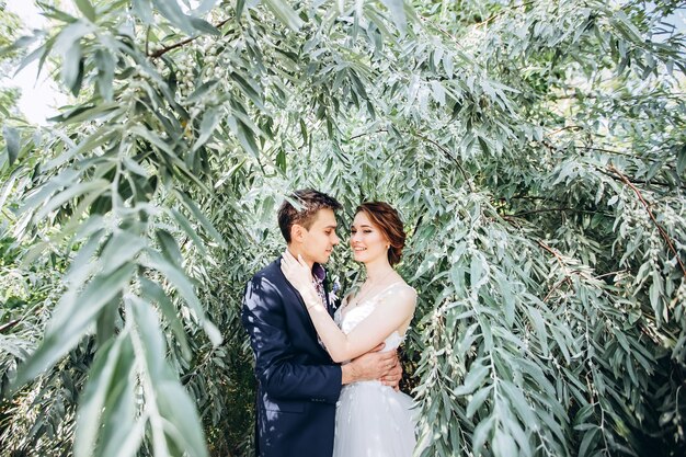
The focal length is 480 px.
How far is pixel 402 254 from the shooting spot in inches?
96.0

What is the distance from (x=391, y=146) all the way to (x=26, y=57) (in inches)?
56.6

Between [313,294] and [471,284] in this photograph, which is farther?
[313,294]

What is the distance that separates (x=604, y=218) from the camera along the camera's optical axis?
2.14m

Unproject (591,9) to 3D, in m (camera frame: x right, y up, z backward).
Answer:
(0.95, 0.84, -1.84)

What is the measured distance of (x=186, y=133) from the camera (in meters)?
0.92

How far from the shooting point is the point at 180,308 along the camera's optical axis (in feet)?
7.05

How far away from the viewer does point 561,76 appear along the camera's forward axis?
3.81 meters

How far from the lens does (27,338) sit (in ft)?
6.46

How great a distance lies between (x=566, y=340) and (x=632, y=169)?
4.07 feet

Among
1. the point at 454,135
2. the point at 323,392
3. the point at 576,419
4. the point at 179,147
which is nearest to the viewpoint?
the point at 179,147

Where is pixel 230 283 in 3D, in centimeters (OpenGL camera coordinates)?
(-62, -30, -264)

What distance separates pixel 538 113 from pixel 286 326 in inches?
75.8

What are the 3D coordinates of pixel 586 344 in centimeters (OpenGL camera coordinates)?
(81, -39, -160)

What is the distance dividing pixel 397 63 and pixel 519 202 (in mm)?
1086

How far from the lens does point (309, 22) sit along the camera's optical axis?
1520 millimetres

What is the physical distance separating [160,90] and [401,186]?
1.25 metres

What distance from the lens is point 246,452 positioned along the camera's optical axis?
2.83 metres

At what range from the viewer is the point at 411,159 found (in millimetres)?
1983

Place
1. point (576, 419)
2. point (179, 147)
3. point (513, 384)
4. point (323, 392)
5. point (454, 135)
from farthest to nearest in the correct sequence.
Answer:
1. point (454, 135)
2. point (323, 392)
3. point (576, 419)
4. point (513, 384)
5. point (179, 147)

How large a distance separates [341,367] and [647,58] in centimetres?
167

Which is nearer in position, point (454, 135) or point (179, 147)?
point (179, 147)

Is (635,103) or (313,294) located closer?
(313,294)
